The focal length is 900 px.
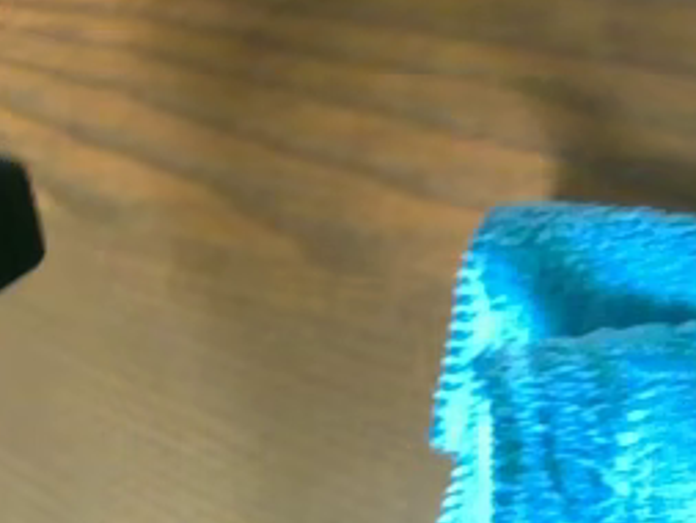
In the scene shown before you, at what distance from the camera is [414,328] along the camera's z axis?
0.190 m

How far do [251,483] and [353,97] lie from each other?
91 millimetres

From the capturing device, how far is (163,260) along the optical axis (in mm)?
228

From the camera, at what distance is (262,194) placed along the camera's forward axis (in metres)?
0.214

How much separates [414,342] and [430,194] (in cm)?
3.1

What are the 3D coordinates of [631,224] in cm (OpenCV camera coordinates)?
(4.4, -0.6, 14.4)

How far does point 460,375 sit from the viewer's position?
151 mm

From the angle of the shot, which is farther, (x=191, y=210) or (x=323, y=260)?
(x=191, y=210)

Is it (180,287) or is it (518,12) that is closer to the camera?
(518,12)

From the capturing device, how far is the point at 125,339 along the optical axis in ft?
0.761

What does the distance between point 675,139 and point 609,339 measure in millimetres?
55

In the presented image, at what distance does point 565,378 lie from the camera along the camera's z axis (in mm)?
127

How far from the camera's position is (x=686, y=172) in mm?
166

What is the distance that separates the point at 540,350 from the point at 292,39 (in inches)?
4.51

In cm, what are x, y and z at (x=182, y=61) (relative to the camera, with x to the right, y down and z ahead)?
(-4.4, -5.3, 23.3)

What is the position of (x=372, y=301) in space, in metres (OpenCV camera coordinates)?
(0.005, 0.008, 0.195)

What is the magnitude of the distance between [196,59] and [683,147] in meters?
0.123

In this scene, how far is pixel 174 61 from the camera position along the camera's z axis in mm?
234

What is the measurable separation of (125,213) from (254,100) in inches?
1.95

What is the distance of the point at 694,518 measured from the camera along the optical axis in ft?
0.384

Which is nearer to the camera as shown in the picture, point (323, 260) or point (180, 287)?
point (323, 260)
